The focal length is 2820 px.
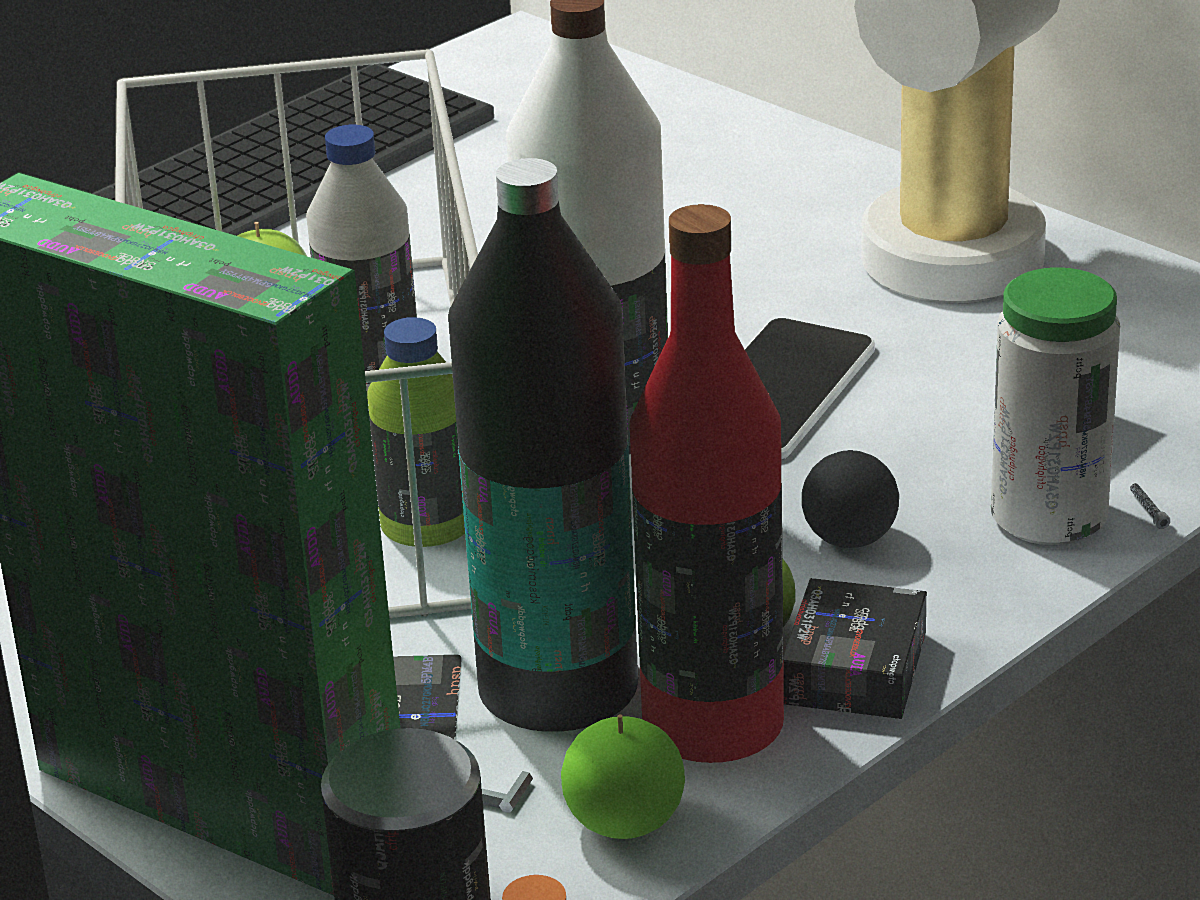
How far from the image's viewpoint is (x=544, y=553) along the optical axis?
4.747 feet

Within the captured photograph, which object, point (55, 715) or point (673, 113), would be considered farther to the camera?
point (673, 113)

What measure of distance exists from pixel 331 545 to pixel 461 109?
2.898ft

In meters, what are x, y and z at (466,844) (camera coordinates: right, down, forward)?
(-0.062, 0.182, 1.303)

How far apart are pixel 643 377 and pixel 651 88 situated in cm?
59.6

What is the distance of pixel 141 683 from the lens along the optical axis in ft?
4.619

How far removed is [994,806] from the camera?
2.308 m

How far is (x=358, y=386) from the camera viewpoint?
1.291 meters

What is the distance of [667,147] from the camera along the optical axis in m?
2.102

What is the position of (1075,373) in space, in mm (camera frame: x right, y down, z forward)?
(264, -43, 1569)

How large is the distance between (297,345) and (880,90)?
919 millimetres

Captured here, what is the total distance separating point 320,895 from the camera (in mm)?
1404

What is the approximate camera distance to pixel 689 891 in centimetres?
139.6

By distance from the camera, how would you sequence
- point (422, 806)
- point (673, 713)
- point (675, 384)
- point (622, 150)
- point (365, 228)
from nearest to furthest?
point (422, 806)
point (675, 384)
point (673, 713)
point (622, 150)
point (365, 228)

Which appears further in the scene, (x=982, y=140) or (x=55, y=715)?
(x=982, y=140)

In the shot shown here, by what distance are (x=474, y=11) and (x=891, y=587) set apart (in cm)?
327.7

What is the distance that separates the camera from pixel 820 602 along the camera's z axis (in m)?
1.547
